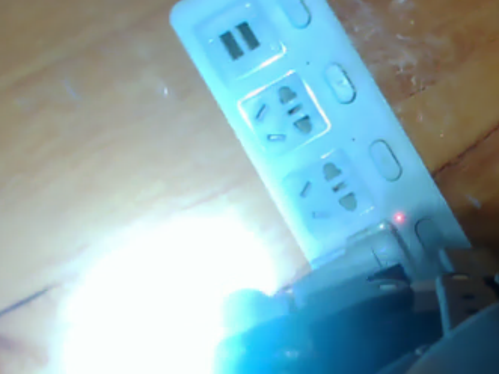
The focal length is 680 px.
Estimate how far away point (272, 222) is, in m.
0.349
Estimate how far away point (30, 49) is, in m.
0.355
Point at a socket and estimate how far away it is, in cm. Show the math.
Position in the image: (282, 112)
Opposite edges: (253, 132), (315, 98)
Size in the image = sqrt((315 - 253)^2 + (132 - 98)^2) = 71 px
Actual size ≈ 3.3 cm
Depth = focal length * actual size / size in the image = 680 * 3.3 / 71 = 31.6 cm
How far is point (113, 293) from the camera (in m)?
0.347
